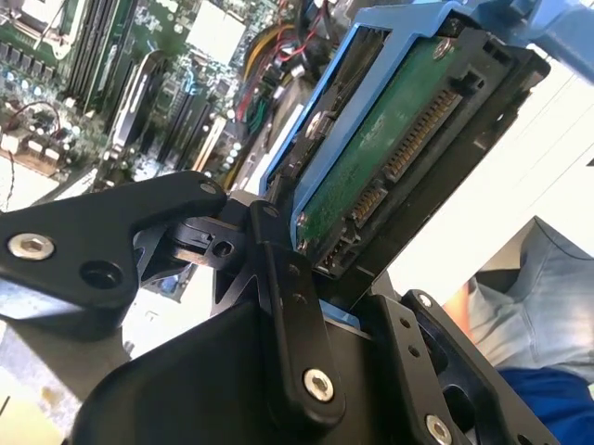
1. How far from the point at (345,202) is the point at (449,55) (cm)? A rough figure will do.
4 cm
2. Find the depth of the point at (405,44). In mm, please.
102 mm
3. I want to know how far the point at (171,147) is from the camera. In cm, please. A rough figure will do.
42 cm
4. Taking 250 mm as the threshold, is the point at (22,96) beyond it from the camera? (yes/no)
yes
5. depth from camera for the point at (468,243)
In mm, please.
521 mm
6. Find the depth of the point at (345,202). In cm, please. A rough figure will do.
11 cm
